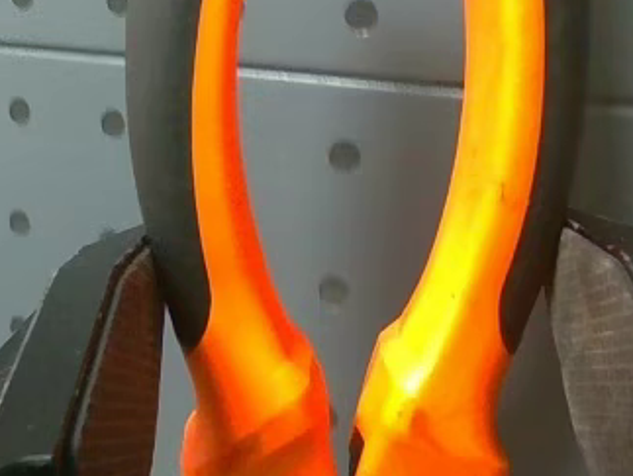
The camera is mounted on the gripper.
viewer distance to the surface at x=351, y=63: 12.8 cm
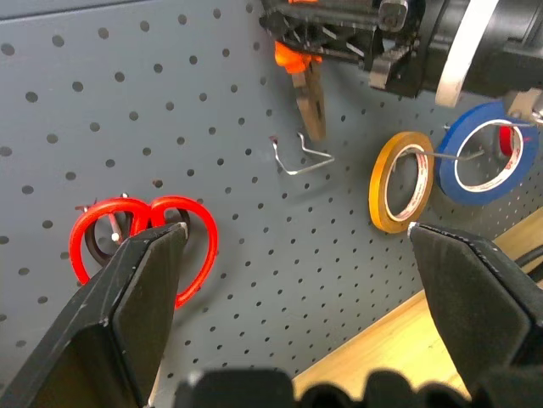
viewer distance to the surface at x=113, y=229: 20.6 cm
